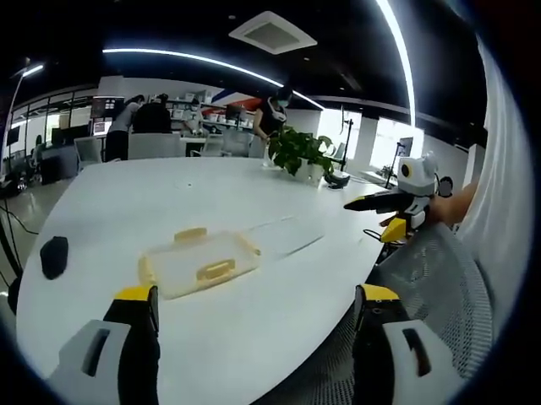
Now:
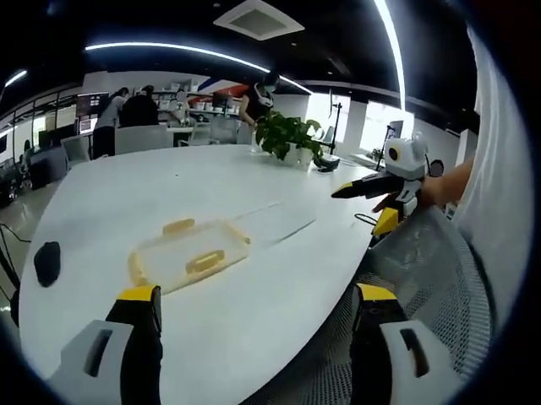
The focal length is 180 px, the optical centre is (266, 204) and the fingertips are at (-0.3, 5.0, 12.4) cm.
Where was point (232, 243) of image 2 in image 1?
[242, 254]
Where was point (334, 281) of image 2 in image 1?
[340, 294]
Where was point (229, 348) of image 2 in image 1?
[234, 356]
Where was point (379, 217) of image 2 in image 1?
[388, 227]
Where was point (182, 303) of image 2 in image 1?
[190, 308]
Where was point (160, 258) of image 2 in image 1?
[171, 263]
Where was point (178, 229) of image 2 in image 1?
[190, 237]
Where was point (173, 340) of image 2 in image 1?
[177, 344]
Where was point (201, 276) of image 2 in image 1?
[211, 283]
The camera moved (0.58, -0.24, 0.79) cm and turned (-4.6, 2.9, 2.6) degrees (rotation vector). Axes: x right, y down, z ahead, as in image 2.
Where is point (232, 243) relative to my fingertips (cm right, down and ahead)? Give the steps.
Same point in image 1: (242, 254)
Lens distortion: small
Without the rotation = (242, 254) rotated by (4.6, -2.9, -2.6) degrees = (235, 240)
Shift in x = 235 − 232 = 3 px, too small to triangulate
Depth by eye ≈ 30.2 cm
Right of the camera ≈ -5.9 cm
Down from the camera ≈ 6.8 cm
Offset = (right, down, depth) − fingertips = (-5.9, 6.8, 30.2) − (-0.3, 5.0, 12.4) = (-5.6, 1.8, 17.8) cm
Between the fingers? no
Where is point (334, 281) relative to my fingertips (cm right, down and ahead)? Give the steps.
Same point in image 1: (340, 294)
Lens distortion: too large to triangulate
Depth by eye ≈ 25.1 cm
Right of the camera ≈ 10.8 cm
Down from the camera ≈ 12.3 cm
Offset = (right, down, depth) − fingertips = (10.8, 12.3, 25.1) − (-0.3, 5.0, 12.4) = (11.1, 7.3, 12.7) cm
Between the fingers? no
